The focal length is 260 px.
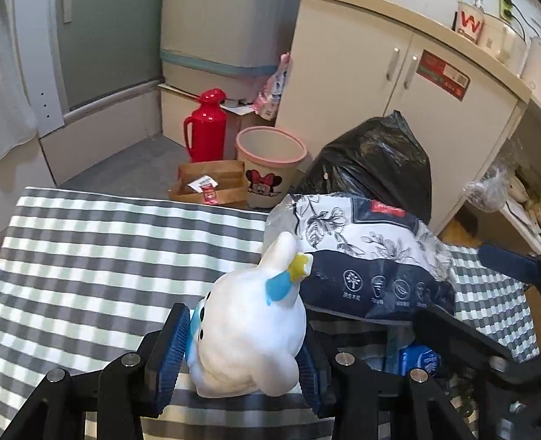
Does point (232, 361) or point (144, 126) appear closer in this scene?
point (232, 361)

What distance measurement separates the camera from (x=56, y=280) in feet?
0.41

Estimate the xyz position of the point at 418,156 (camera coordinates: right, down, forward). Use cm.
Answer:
(39.1, -17.2, 59.4)

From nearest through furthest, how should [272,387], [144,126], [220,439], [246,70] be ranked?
1. [272,387]
2. [220,439]
3. [246,70]
4. [144,126]

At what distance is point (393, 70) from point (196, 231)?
720 millimetres

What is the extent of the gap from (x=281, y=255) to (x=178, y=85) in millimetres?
1099

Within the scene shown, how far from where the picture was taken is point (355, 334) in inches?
6.11

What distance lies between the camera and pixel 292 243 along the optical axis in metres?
0.09

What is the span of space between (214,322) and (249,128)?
2.898 feet

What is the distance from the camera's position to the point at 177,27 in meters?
0.76

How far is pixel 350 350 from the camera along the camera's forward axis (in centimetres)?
14.7

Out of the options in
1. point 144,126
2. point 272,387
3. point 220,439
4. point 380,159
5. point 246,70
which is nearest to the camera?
point 272,387

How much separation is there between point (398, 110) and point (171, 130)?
3.198 ft

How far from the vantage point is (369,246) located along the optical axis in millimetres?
118

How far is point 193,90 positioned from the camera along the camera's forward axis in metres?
0.91

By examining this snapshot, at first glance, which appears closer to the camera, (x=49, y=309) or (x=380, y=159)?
(x=49, y=309)

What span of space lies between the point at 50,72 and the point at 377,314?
1084mm

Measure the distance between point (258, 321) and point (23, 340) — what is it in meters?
0.15

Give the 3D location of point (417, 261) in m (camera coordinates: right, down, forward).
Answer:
(0.079, 0.020, 0.123)

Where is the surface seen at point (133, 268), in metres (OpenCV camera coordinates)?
(-0.086, 0.030, 0.146)

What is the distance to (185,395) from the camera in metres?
0.11

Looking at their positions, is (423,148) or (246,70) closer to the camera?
(423,148)

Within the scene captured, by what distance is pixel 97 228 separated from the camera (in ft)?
0.51
